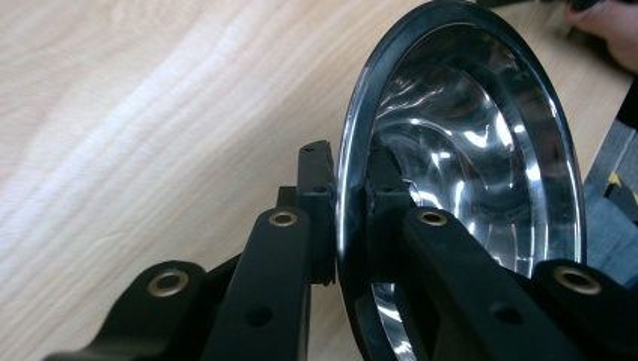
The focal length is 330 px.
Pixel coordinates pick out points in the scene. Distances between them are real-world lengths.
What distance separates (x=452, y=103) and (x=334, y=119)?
65 mm

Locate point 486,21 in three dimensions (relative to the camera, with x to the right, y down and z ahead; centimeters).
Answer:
(7.2, -6.8, 13.9)

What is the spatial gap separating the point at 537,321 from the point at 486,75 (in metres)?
0.148

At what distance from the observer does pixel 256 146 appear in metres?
0.174

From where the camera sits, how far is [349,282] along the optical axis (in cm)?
8.8

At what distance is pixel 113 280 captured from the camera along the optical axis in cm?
13.9

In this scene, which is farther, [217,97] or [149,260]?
[217,97]

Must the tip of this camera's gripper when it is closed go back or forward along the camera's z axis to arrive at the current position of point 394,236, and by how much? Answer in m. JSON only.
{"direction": "back", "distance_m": 0.023}

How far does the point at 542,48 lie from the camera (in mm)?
269

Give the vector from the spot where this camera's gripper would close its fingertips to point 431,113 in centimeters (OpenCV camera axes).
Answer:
(5.3, -3.0, 6.1)

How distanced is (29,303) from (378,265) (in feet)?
0.461

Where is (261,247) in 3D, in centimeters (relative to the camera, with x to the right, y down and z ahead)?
(-1.2, 1.4, 6.9)

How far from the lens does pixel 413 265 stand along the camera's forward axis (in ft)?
0.240

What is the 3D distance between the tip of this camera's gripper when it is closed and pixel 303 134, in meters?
0.081

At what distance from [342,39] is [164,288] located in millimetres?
192

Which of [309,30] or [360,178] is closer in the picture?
[360,178]

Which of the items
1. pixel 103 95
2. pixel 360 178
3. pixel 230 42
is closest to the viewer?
pixel 360 178

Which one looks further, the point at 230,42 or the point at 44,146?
the point at 230,42

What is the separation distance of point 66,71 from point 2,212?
71 mm

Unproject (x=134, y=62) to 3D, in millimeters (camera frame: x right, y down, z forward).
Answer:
(-96, -61, 168)

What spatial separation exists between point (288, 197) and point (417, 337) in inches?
1.97

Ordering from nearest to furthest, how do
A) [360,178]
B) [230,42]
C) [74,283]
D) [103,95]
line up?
[360,178]
[74,283]
[103,95]
[230,42]

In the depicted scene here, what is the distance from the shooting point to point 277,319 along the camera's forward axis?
2.01 inches

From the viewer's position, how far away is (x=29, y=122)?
0.481 ft

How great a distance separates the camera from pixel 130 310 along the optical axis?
55 mm

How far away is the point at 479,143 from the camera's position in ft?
0.584

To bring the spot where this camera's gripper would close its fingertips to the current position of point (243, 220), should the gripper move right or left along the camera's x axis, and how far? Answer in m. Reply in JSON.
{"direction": "left", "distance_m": 0.042}
